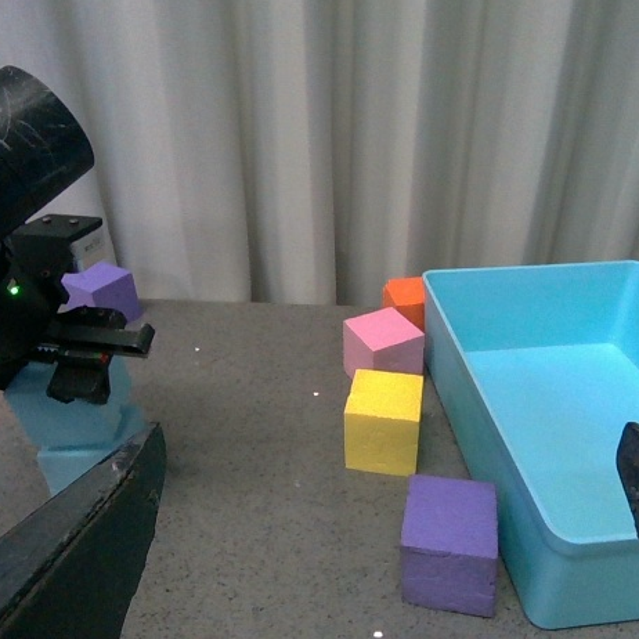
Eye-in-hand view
Gripper needs to face the purple cube near 450,522. What's the shift across and up/down? Roughly is fine. Answer in a sentence. -> Aligning the claw with the purple cube near 450,522 in the tool frame takes 64 mm to the right and 218 mm down.
What's the approach-axis offset to the purple cube near 450,522 from the fingertips? Roughly is fine. Answer in a sentence. -> Looking down the gripper's axis, the fingertips are behind the purple cube near 450,522 by 159 mm.
